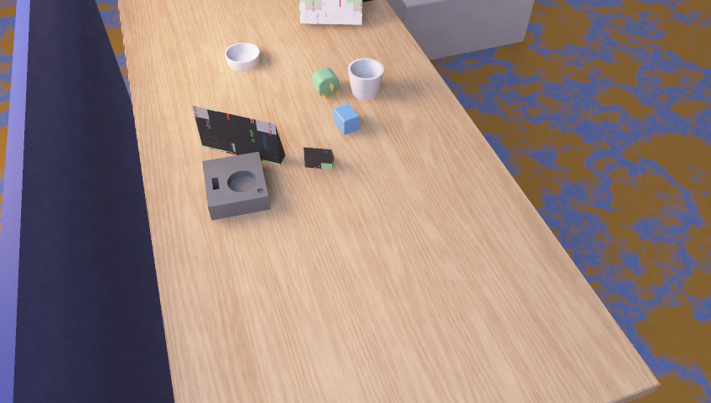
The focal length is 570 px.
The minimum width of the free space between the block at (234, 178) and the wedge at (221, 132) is 0.8 centimeters.
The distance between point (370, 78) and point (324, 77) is 8.3 centimeters.
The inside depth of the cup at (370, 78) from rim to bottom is 4.5 centimeters.
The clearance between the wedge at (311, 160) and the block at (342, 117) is 5.4 centimeters.
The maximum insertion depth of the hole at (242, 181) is 1.2 centimeters.
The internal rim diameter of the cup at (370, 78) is 5.5 centimeters.
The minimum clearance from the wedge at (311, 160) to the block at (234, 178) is 6.7 centimeters.
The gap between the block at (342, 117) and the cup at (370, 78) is 4.7 centimeters.
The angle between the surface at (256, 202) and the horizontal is 89°.
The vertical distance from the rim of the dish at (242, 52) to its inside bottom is 1.9 centimeters.
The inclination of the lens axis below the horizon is 49°.
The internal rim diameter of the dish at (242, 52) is 5.9 centimeters.
